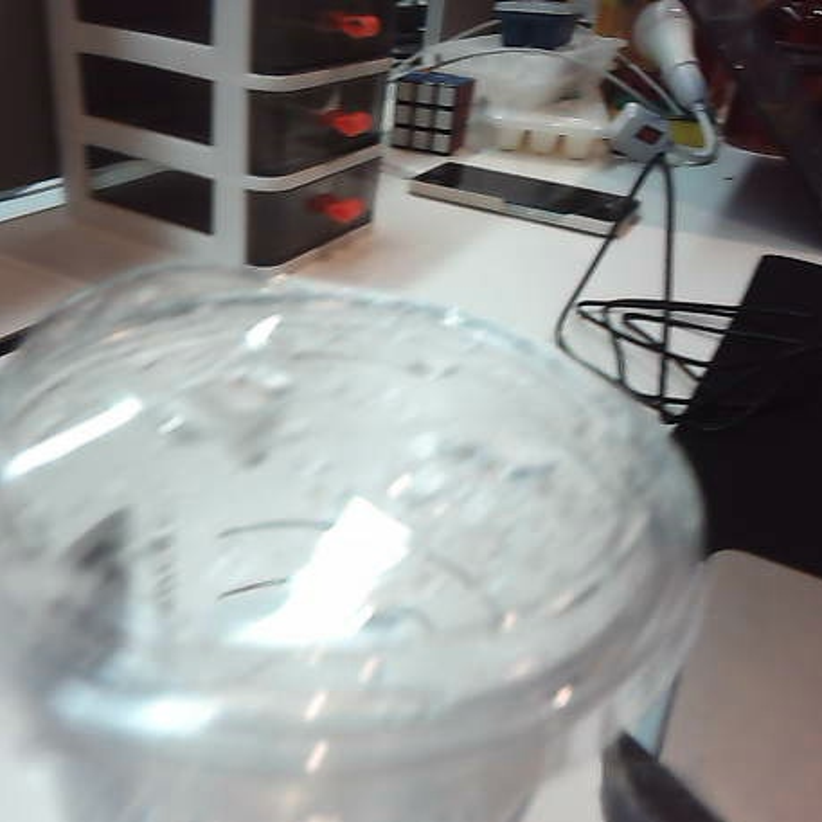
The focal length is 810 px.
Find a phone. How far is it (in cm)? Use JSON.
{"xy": [562, 205], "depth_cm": 59.2}
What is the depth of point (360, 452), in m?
0.321
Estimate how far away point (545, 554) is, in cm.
27.7
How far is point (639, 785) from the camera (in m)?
0.088
